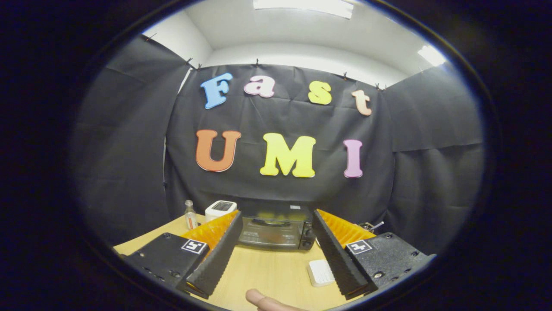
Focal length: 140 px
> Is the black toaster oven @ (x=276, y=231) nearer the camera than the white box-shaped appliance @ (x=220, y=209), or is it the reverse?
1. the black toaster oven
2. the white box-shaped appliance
1
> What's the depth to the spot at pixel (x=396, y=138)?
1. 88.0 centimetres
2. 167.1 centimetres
1
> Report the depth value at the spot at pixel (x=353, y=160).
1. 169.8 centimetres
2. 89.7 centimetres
2
